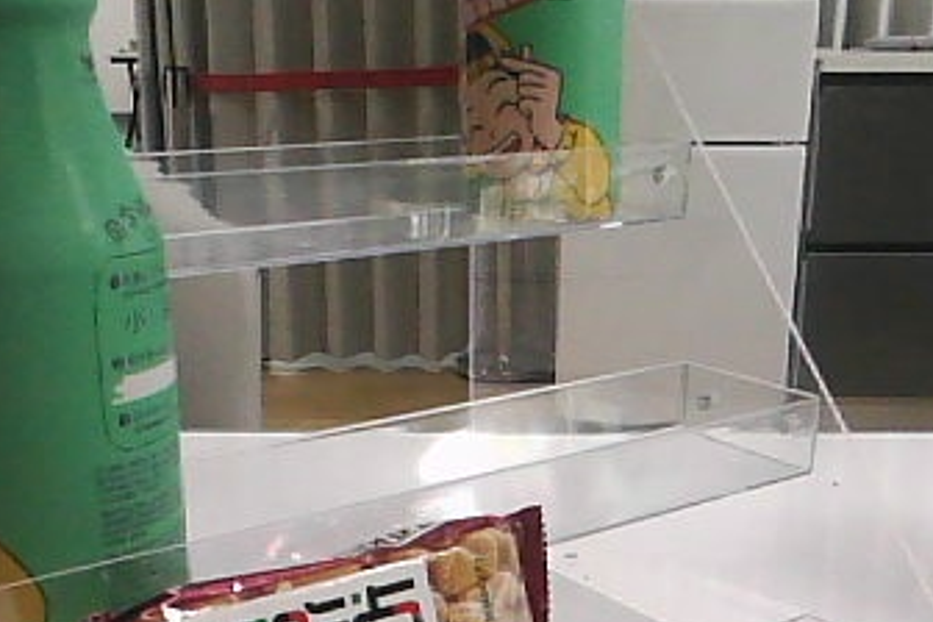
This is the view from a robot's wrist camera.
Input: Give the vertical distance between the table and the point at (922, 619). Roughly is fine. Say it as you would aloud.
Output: zero centimetres
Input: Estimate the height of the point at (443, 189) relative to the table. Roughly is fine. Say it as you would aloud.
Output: twenty-one centimetres
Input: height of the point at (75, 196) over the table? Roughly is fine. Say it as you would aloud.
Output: twenty-three centimetres
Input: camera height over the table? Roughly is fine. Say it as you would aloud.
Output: twenty-seven centimetres
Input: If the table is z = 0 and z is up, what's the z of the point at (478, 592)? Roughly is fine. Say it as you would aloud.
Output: eleven centimetres
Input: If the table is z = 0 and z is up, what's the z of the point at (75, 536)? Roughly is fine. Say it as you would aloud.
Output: fourteen centimetres
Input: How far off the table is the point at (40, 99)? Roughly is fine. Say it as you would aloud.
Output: twenty-five centimetres
